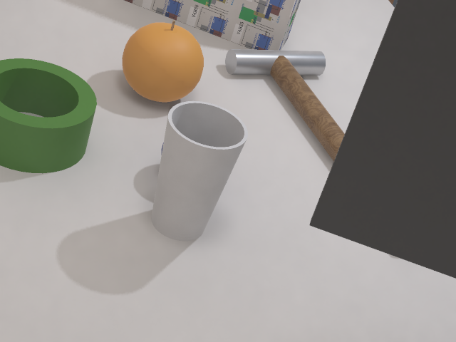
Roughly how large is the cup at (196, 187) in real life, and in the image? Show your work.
Actual size ≈ 11.7 cm
Edges: (188, 240), (211, 103)
Size in pixels = √((211 − 188)² + (240 − 103)²) = 139 px
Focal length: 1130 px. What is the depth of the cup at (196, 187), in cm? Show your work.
Depth = focal length × actual size / size in pixels = 1130 × 11.7 / 139 = 95.1 cm
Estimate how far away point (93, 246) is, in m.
0.914
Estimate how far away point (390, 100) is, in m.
0.731
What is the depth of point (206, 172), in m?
0.900
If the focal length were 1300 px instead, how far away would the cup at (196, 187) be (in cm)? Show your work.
Depth = focal length × actual size / size in pixels = 1300 × 11.7 / 139 = 109.4 cm
